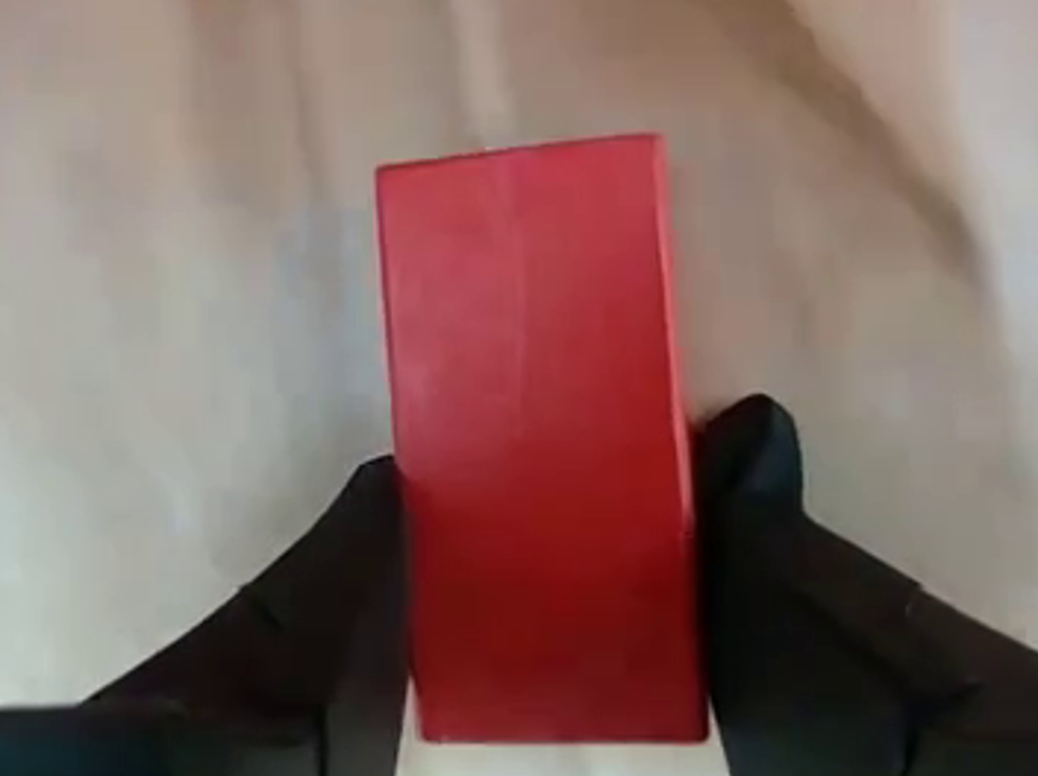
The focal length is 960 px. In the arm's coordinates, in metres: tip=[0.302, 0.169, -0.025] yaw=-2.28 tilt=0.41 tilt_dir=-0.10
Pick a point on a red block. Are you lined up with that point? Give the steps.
Red block: pixel (539, 418)
Going straight down, the gripper lands at: (572, 520)
Error right in the image ~ -0.001 m
Error up in the image ~ 0.014 m
Image right, in the arm's axes = (cos(yaw), sin(yaw)) = (cos(-2.28), sin(-2.28)) = (-0.651, -0.759)
Image up, in the arm's axes = (-sin(yaw), cos(yaw)) = (0.759, -0.651)
Move = error right * image right + error up * image up = -0.001 * (-0.651, -0.759) + 0.014 * (0.759, -0.651) = (0.011, -0.008) m
Goal = tip + move = (0.302, 0.169) + (0.011, -0.008) = (0.313, 0.161) m
Length of the move = sqrt(0.011**2 + (-0.008)**2) = 0.014 m
Lined up (within 0.02 m)? 0.014 < 0.02, so yes
